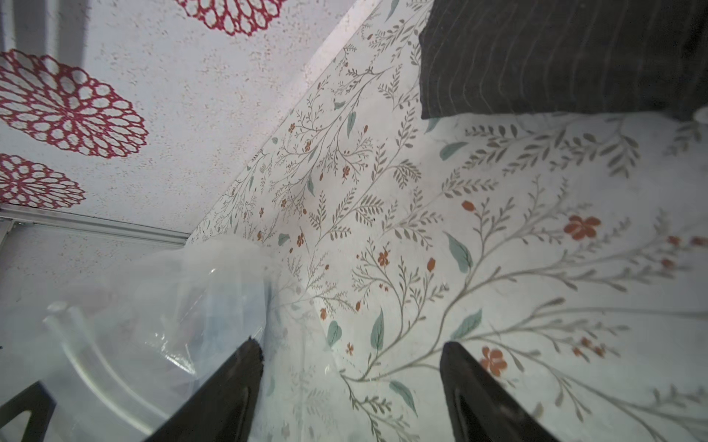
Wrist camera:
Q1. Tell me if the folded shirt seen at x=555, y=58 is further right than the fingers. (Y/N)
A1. Y

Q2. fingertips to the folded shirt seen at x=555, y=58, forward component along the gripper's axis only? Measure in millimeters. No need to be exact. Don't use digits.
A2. One hundred two millimetres

